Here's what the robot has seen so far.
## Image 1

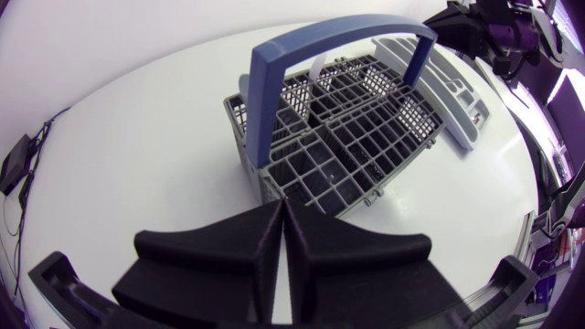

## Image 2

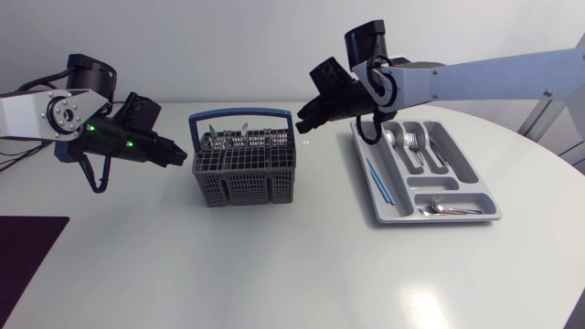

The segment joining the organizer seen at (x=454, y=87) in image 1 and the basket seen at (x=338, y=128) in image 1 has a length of 0.478 metres.
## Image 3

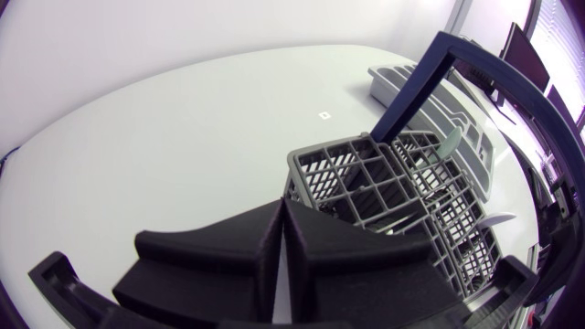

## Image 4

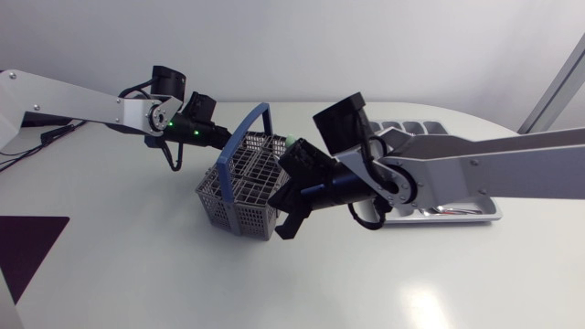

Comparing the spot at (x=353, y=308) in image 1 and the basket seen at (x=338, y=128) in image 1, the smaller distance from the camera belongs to the spot at (x=353, y=308) in image 1.
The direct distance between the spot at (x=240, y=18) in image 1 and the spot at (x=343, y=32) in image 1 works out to 0.511 metres.
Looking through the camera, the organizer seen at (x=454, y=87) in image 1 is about 0.392 metres away.
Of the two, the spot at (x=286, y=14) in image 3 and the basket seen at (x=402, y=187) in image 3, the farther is the spot at (x=286, y=14) in image 3.
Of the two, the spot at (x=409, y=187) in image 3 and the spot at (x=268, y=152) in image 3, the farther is the spot at (x=268, y=152) in image 3.
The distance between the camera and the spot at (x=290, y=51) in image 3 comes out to 0.490 metres.
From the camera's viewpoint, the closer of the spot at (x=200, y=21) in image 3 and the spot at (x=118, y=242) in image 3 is the spot at (x=118, y=242) in image 3.
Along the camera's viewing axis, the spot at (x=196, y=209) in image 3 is 0.204 metres out.
